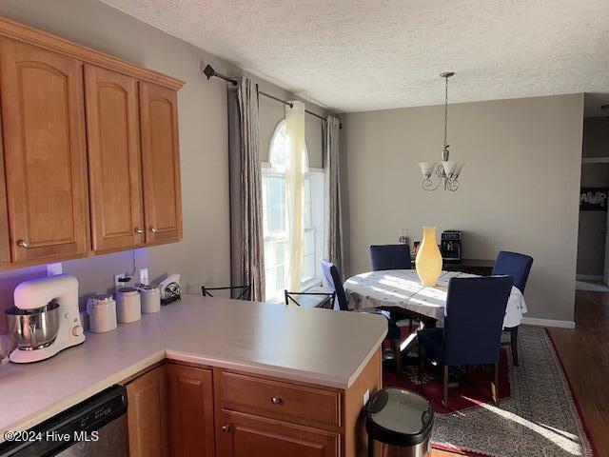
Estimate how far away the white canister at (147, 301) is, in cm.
249.4
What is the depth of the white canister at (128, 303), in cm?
232.0
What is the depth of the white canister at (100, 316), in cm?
215.2
